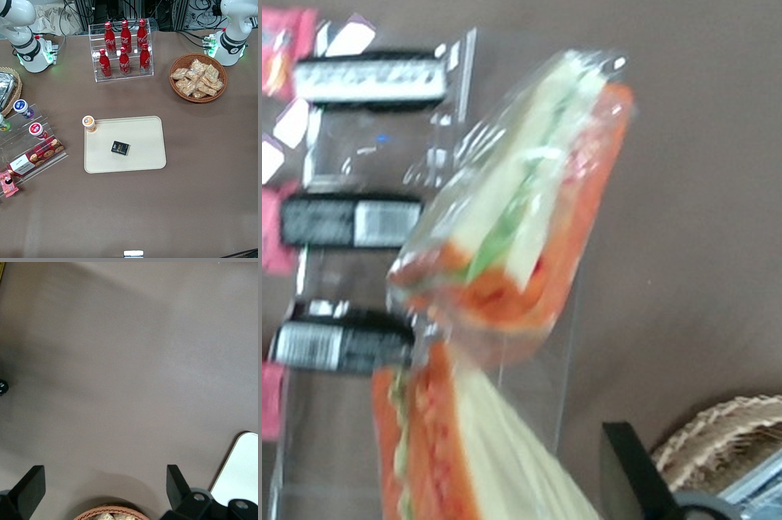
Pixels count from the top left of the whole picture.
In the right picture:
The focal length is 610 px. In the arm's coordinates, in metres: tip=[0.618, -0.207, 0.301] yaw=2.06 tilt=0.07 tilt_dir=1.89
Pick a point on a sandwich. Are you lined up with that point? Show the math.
Sandwich: pixel (469, 495)
Going straight down, the gripper lands at: (427, 310)
Offset right in the picture ≈ 0.014 m
Offset up in the picture ≈ -0.063 m
Picture right, in the arm's axes = (cos(yaw), sin(yaw)) = (cos(2.06), sin(2.06)) = (-0.470, 0.883)
Picture up, in the arm's axes = (-sin(yaw), cos(yaw)) = (-0.883, -0.470)
Move = offset right * picture right + offset up * picture up = 0.014 * (-0.470, 0.883) + (-0.063) * (-0.883, -0.470) = (0.049, 0.042) m
Goal = tip + move = (0.618, -0.207) + (0.049, 0.042) = (0.667, -0.165) m
Distance to move = sqrt(0.049^2 + 0.042^2) = 0.065 m
Lined up (within 0.02 m)? 0.065 >= 0.02, so no
